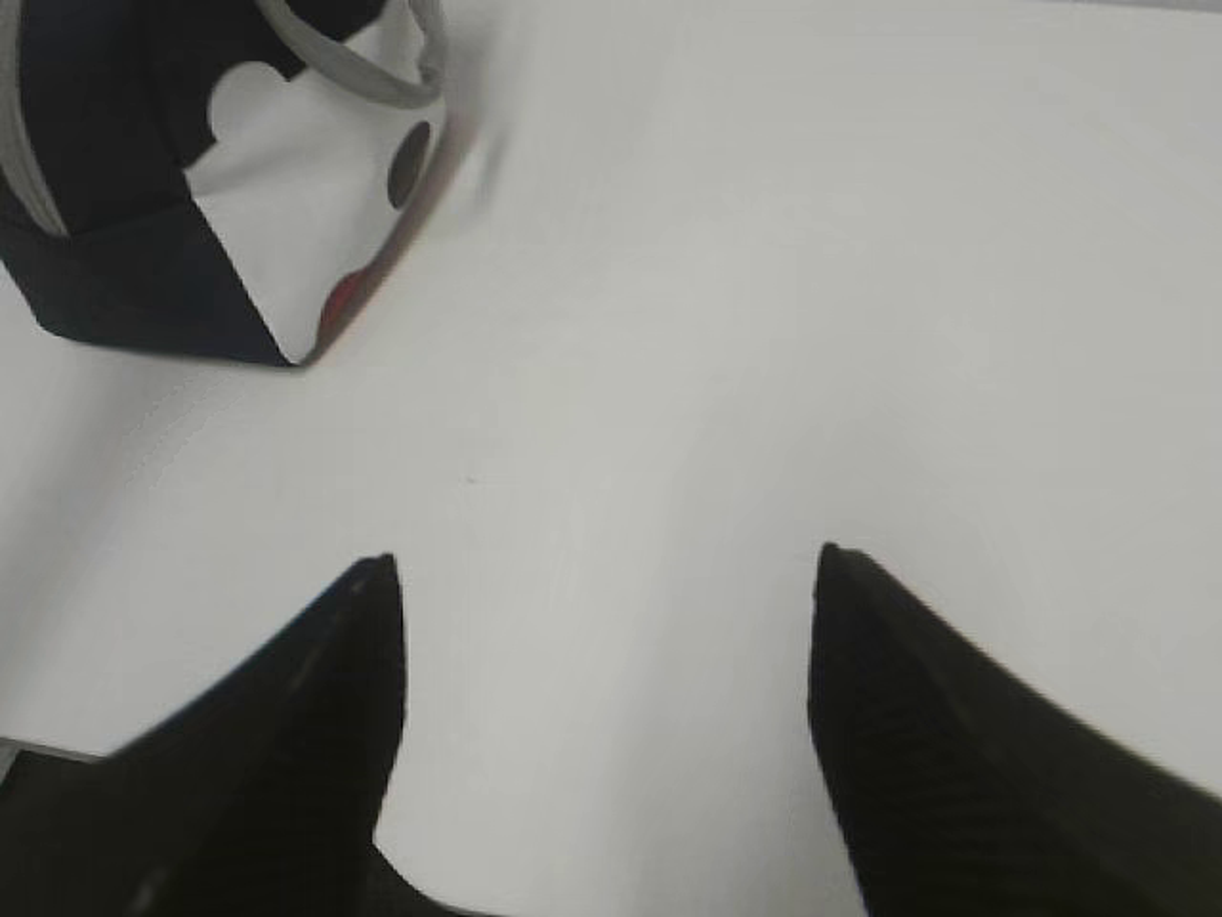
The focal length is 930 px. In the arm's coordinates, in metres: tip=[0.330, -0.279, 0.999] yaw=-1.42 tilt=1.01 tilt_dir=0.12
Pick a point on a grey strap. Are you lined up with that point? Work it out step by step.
Grey strap: pixel (333, 58)
Where the gripper would land if it went straight down: (560, 885)
Error right in the image ~ -0.105 m
Error up in the image ~ 0.309 m
Image right, in the arm's axes = (cos(yaw), sin(yaw)) = (cos(-1.42), sin(-1.42)) = (0.150, -0.989)
Image up, in the arm's axes = (-sin(yaw), cos(yaw)) = (0.989, 0.150)
Move = error right * image right + error up * image up = -0.105 * (0.150, -0.989) + 0.309 * (0.989, 0.150) = (0.290, 0.150) m
Target = tip + move = (0.330, -0.279) + (0.290, 0.150) = (0.620, -0.129) m
Length of the move = sqrt(0.290**2 + 0.150**2) = 0.326 m
Lined up (within 0.02 m)? 0.326 >= 0.02, so no
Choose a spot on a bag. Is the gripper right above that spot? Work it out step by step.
Bag: pixel (214, 161)
Where the gripper would land if it went straight down: (560, 885)
Error right in the image ~ -0.155 m
Error up in the image ~ 0.274 m
Image right, in the arm's axes = (cos(yaw), sin(yaw)) = (cos(-1.42), sin(-1.42)) = (0.150, -0.989)
Image up, in the arm's axes = (-sin(yaw), cos(yaw)) = (0.989, 0.150)
Move = error right * image right + error up * image up = -0.155 * (0.150, -0.989) + 0.274 * (0.989, 0.150) = (0.248, 0.194) m
Target = tip + move = (0.330, -0.279) + (0.248, 0.194) = (0.578, -0.085) m
Length of the move = sqrt(0.248**2 + 0.194**2) = 0.315 m
Lined up (within 0.02 m)? 0.315 >= 0.02, so no
